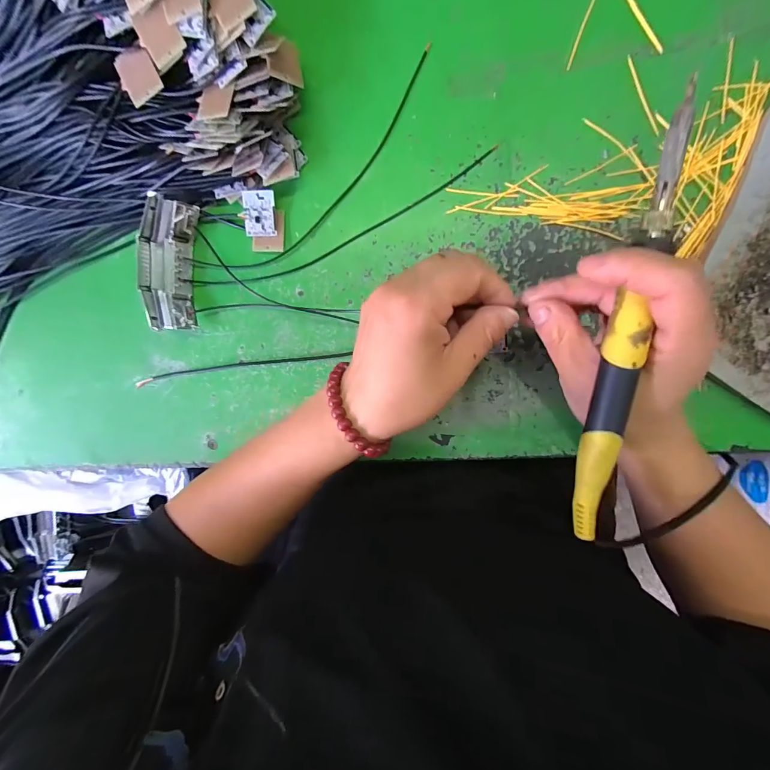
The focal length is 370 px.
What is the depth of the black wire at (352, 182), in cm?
28.1
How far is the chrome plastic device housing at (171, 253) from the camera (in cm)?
29.1
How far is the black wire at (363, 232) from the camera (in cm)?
28.4
